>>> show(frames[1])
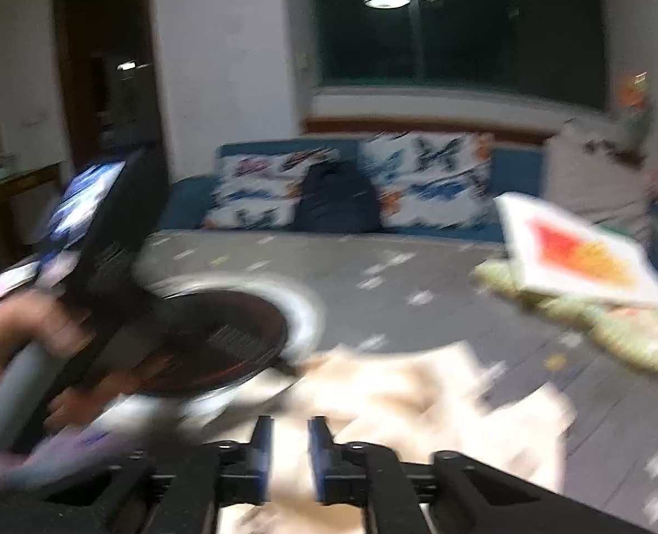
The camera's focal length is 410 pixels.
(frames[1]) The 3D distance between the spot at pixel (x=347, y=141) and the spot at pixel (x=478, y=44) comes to 1.34 m.
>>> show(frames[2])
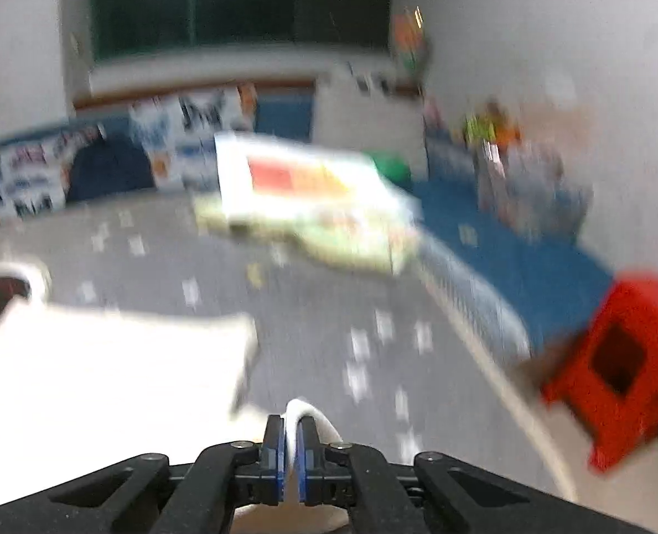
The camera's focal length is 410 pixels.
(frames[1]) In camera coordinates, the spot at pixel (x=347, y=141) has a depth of 1.98 m.
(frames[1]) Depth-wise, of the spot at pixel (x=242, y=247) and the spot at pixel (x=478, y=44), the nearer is the spot at pixel (x=242, y=247).
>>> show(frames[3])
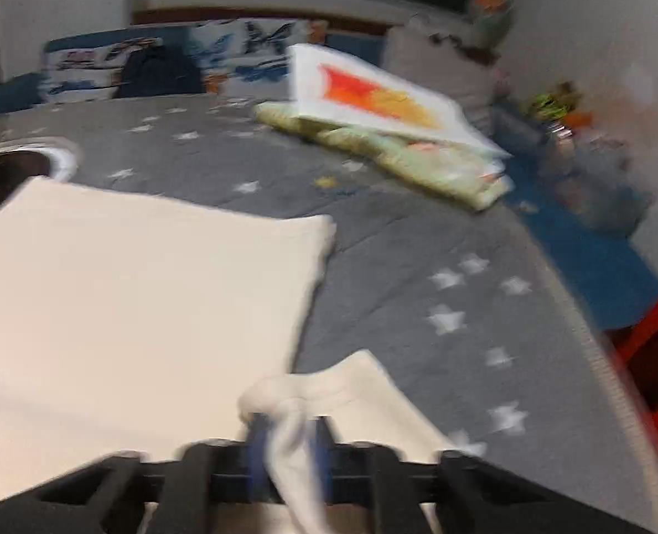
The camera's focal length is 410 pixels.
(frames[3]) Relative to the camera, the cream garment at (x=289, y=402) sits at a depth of 0.15 m.
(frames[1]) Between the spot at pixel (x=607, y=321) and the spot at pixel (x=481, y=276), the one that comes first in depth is the spot at pixel (x=607, y=321).
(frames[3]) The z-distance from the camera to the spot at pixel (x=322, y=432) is 0.11 m.
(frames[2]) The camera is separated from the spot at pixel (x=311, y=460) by 0.09 m.
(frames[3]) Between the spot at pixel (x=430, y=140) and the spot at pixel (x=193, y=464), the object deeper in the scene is the spot at pixel (x=430, y=140).
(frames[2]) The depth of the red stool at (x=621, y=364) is 0.93 m.
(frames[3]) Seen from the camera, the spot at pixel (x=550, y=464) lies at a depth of 0.18 m.
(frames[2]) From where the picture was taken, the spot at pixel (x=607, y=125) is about 1.20 m away.
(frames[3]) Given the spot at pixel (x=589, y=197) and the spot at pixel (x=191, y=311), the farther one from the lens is the spot at pixel (x=589, y=197).
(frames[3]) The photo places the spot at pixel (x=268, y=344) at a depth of 0.21 m.
